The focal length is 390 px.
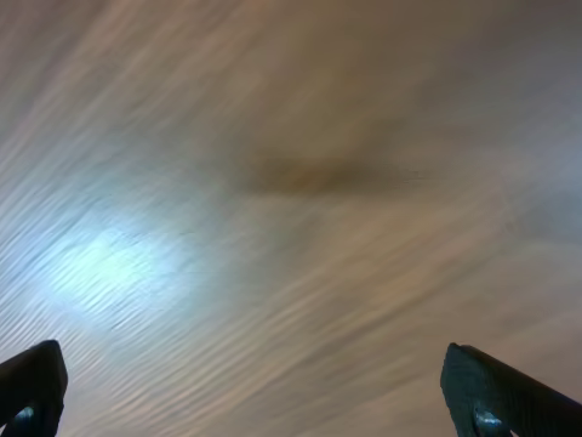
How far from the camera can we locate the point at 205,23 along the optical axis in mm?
121

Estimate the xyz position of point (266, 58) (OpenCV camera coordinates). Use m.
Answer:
(-0.008, -0.050, 0.123)

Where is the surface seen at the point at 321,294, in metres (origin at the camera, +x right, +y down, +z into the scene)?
(0.011, 0.028, 0.148)

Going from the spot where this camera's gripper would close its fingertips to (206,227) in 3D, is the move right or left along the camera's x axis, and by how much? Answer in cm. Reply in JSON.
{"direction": "left", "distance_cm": 2.4}

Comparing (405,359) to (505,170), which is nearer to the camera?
(505,170)

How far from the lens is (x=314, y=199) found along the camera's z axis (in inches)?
5.36

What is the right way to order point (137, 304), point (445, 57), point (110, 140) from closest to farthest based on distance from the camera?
point (445, 57), point (110, 140), point (137, 304)

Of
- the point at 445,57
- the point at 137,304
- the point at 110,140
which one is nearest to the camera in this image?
the point at 445,57

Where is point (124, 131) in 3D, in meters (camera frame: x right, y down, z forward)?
(-0.059, -0.031, 0.136)

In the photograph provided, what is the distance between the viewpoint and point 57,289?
163 mm

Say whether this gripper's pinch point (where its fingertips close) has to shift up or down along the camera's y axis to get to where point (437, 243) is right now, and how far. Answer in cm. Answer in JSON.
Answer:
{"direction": "up", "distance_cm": 2.6}

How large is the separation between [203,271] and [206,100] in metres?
0.064

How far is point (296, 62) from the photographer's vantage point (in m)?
0.122

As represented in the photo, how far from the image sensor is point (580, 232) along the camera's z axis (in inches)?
5.10

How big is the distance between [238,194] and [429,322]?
83 millimetres

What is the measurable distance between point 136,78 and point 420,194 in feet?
0.336

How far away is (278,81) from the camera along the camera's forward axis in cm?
12.5

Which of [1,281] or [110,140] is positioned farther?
[1,281]

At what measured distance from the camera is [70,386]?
0.181m

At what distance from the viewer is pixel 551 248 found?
132 millimetres

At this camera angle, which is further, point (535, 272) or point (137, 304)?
point (137, 304)

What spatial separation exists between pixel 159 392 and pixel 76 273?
66mm

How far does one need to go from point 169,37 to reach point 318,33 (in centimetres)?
4.8

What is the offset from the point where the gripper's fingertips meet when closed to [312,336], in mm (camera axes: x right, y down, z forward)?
(15, 12, 60)

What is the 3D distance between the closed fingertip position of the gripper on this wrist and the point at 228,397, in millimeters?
90

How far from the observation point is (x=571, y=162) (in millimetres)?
123
